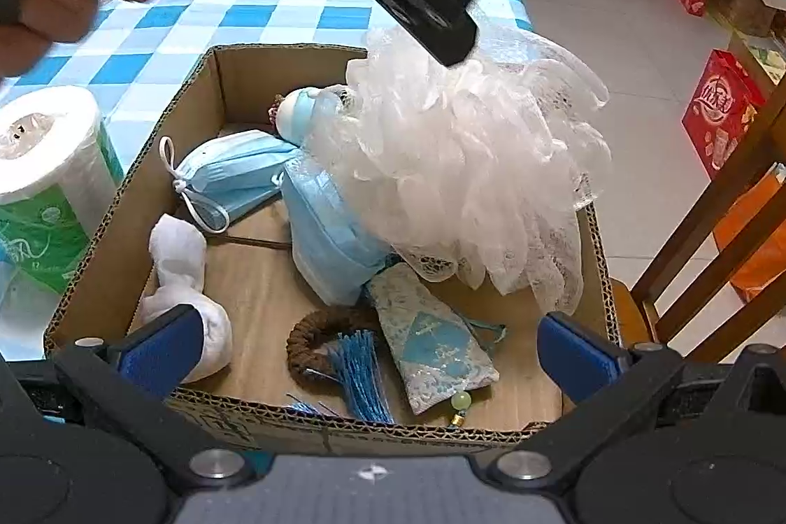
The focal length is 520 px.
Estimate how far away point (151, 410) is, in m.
0.072
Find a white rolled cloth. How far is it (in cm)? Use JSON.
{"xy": [181, 273], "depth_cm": 26.9}
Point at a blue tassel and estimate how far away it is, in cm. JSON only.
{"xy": [363, 380], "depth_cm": 23.9}
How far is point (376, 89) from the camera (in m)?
0.229
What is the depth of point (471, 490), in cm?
5.6
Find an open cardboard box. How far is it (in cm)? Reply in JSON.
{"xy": [244, 70], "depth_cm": 36.0}
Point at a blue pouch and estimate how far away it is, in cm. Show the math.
Pixel: (433, 343)
Edge pixels: (389, 347), (461, 317)
Apparent size = √((461 - 389)² + (347 - 317)²) = 78 px
Real size ≈ 3.9 cm
Depth = focal length × real size / apparent size = 520 × 3.9 / 78 = 26.0 cm
